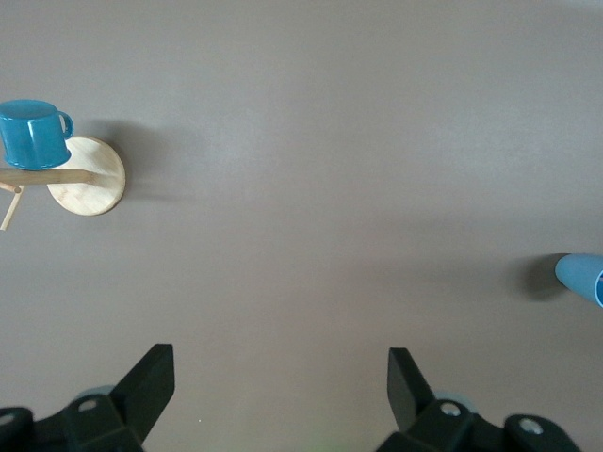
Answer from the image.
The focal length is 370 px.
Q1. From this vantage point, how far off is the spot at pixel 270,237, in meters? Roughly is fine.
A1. Roughly 0.62m from the viewpoint.

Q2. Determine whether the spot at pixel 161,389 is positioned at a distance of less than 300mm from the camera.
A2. Yes

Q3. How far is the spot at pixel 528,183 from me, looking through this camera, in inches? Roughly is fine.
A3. Depth: 24in.

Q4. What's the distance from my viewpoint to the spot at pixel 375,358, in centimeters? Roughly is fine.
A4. Its depth is about 65cm.

